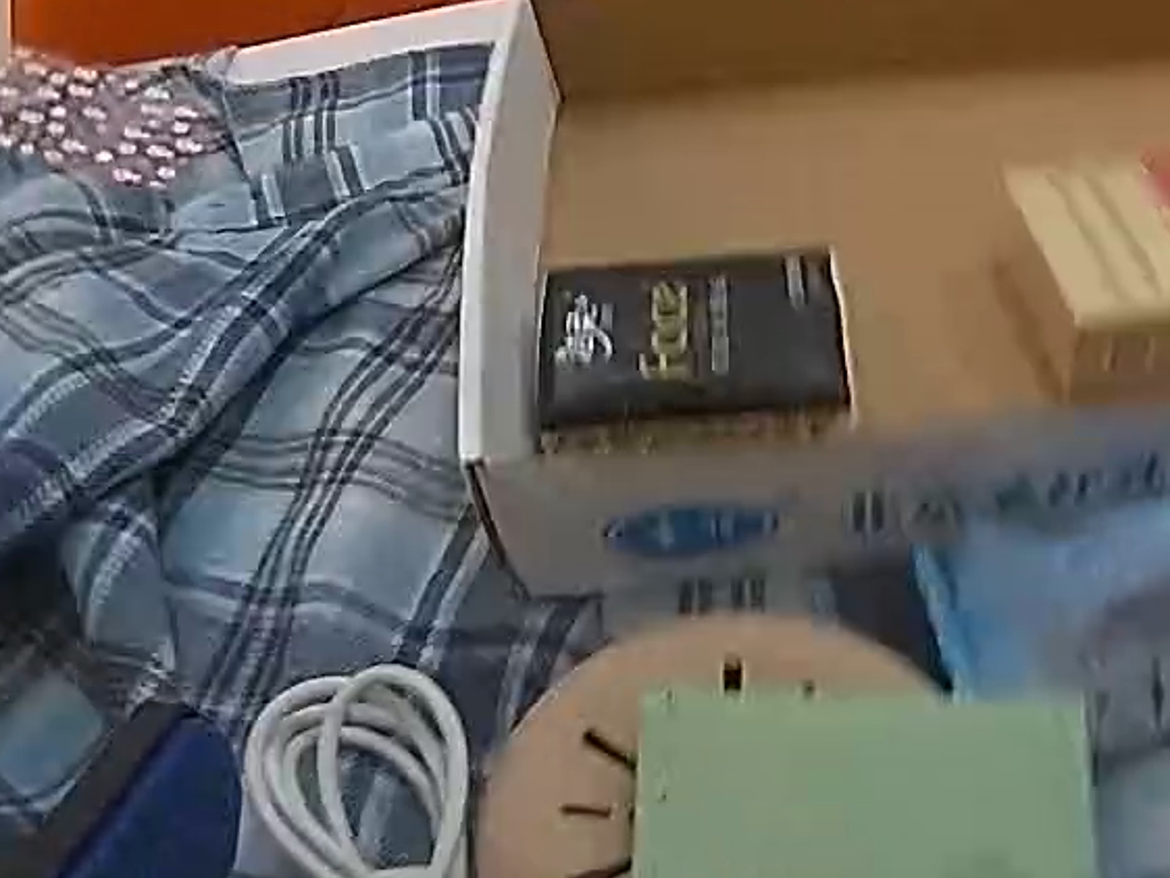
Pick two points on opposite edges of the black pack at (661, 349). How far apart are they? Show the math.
True size ~ 6.4 cm
Endpoints: (539, 358), (848, 336)
Size in pixels = sqrt((848 - 539)**2 + (358 - 336)**2) = 310 px
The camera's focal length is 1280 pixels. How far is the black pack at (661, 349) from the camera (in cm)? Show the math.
Depth = focal length * true size / size in pixels = 1280 * 6.4 / 310 = 26.4 cm
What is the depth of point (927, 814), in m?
0.180
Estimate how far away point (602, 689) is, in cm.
20.9
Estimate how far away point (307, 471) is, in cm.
27.4
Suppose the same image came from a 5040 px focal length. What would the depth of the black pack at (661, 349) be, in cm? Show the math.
Depth = focal length * true size / size in pixels = 5040 * 6.4 / 310 = 104.1 cm
